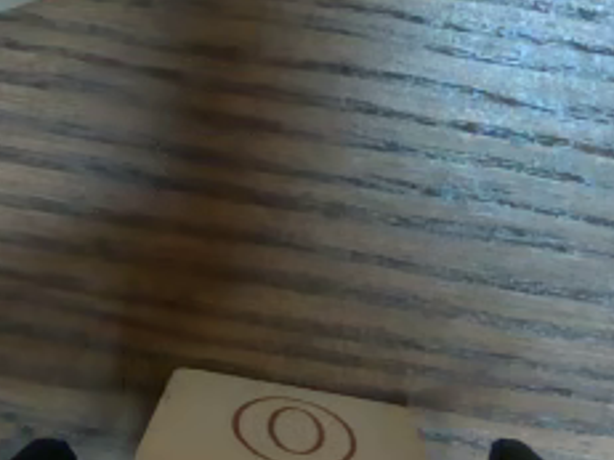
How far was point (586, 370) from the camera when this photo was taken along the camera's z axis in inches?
4.45

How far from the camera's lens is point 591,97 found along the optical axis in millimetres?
108

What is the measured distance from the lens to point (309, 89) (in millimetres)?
108

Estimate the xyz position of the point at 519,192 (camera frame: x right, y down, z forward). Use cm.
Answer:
(2.6, -0.5, 11.0)

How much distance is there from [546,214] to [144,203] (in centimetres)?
5.1

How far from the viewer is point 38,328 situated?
0.112 m

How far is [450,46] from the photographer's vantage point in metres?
0.107

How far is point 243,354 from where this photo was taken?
11.3 cm

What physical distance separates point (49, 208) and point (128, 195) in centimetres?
1.1

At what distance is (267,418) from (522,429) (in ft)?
0.119

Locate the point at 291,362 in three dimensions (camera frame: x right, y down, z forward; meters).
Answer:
(-0.002, 0.017, 0.113)

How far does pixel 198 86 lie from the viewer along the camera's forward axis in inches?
4.23

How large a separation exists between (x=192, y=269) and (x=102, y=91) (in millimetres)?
25

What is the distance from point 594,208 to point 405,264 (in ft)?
0.080

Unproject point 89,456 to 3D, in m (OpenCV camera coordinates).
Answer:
(-0.029, 0.030, 0.115)

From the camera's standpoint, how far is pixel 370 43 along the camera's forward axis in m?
0.107

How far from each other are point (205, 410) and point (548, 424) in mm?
46

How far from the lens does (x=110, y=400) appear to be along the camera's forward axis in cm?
11.4
